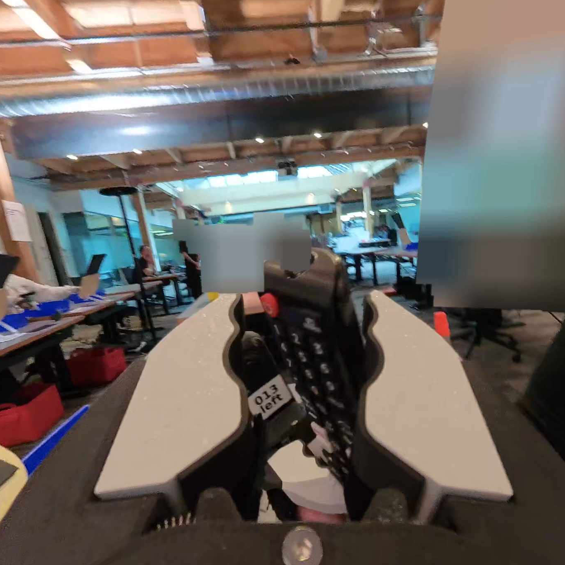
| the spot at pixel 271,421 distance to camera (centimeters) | 29.1 |
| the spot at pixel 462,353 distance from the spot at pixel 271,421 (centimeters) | 291.1 |
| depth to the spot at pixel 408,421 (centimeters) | 6.8 |
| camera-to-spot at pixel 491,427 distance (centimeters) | 6.6 |
